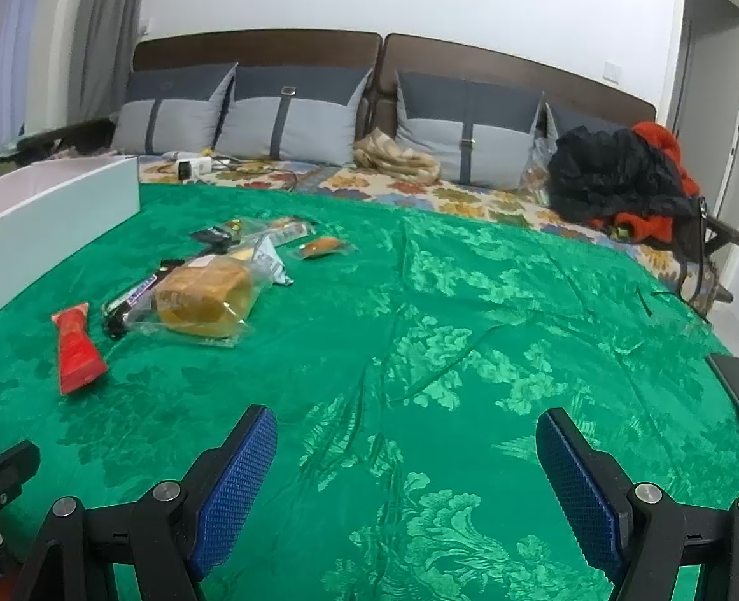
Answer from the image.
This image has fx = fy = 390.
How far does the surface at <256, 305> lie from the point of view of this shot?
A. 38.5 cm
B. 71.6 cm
A
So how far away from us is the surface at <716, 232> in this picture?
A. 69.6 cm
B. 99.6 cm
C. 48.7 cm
B
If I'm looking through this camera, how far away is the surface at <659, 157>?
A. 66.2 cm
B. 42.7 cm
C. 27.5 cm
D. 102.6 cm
D
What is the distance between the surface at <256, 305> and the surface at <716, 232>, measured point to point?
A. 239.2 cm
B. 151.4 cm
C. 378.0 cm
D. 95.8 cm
B
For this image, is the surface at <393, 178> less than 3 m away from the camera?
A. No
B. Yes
B
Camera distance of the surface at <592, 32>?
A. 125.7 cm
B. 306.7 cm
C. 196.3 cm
A
